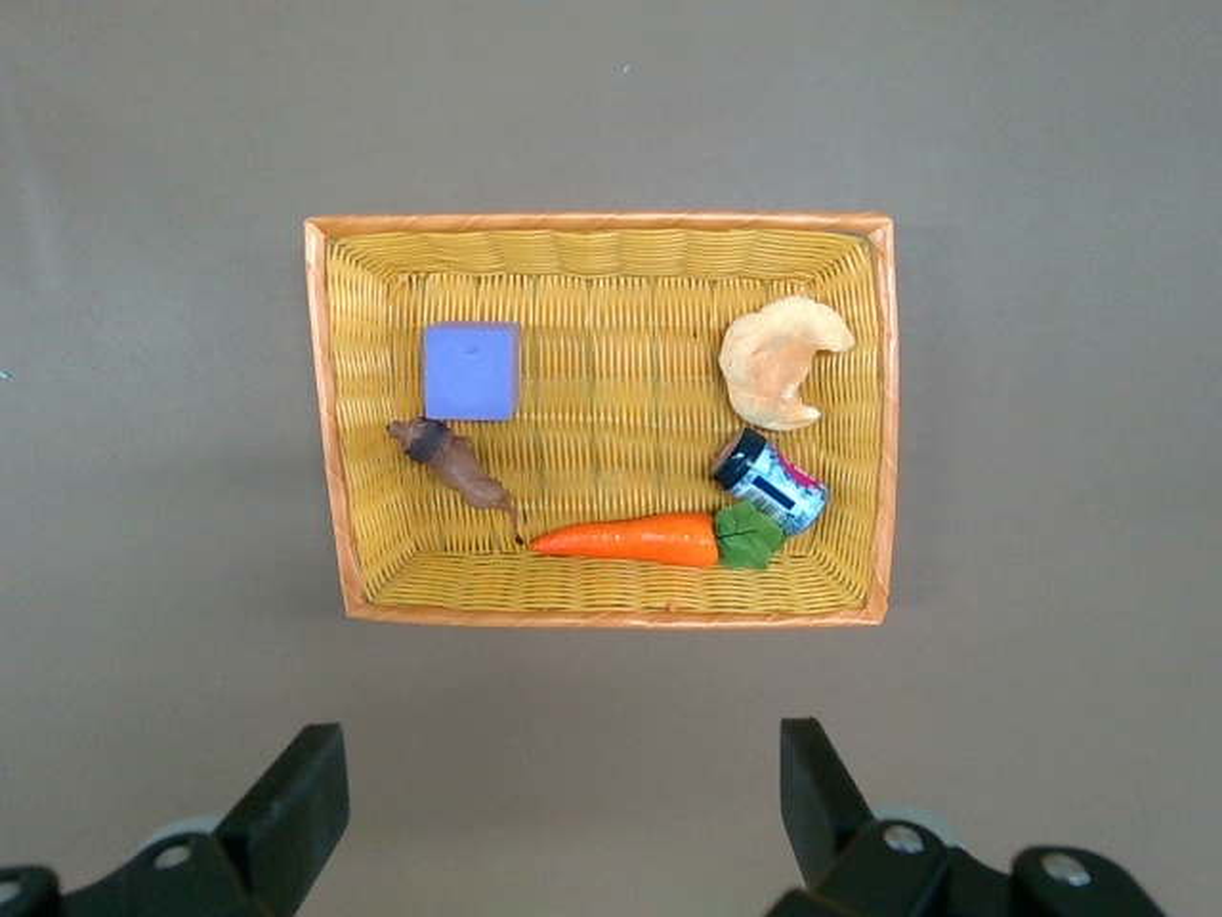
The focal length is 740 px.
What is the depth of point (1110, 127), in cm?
52.4
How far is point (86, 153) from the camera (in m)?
0.55
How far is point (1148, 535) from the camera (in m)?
0.57
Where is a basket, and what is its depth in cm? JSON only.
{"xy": [625, 300], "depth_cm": 54.6}
